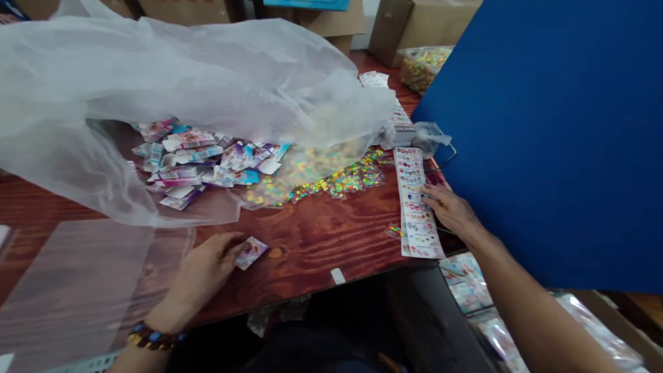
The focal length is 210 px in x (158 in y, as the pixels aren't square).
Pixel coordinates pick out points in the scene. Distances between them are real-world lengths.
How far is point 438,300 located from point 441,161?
397 millimetres

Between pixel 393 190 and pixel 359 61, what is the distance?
3.305ft

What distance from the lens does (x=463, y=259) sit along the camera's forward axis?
0.46 metres

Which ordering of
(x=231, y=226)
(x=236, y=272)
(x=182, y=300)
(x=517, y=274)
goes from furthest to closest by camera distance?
1. (x=231, y=226)
2. (x=236, y=272)
3. (x=517, y=274)
4. (x=182, y=300)

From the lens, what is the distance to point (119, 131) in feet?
1.46

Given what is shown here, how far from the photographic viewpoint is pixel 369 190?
480 mm

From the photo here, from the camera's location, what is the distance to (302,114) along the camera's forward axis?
40.5 centimetres

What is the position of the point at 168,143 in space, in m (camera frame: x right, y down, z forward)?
(-0.300, -0.106, 0.378)

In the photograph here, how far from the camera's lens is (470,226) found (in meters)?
0.35

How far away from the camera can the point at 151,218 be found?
1.125ft

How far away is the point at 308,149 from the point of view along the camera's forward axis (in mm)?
455

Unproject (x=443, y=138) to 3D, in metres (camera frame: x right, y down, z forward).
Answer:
(0.264, -0.150, 0.496)

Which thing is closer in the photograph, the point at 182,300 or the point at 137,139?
the point at 182,300

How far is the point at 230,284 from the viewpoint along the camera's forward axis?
0.34 metres

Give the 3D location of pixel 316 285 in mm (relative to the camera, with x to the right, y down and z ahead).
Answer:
(-25, 216, 350)

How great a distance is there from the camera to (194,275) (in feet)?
0.86

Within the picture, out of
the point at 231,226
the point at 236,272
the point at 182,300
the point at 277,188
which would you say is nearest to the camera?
the point at 182,300

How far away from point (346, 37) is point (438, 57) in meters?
0.34

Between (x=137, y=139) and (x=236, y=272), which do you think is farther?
(x=137, y=139)

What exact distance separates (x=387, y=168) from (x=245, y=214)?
0.36 metres

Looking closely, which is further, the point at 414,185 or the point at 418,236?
the point at 414,185

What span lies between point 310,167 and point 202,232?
260mm

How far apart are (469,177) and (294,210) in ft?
1.26
